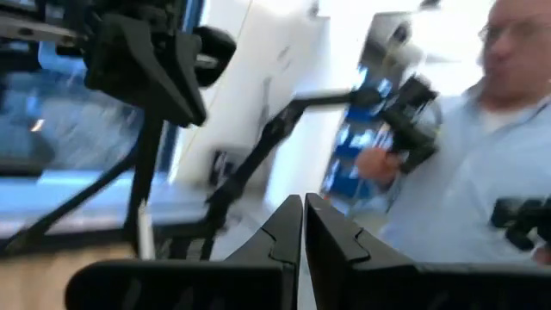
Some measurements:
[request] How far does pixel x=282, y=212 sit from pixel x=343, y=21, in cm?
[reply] 291.7 cm
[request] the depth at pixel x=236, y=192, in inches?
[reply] 32.1 in
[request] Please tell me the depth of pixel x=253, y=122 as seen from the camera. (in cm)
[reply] 288.7 cm
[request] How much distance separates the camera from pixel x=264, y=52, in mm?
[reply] 2642 mm
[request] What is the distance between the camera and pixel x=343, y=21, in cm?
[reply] 262.1 cm
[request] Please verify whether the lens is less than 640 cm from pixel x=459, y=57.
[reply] yep
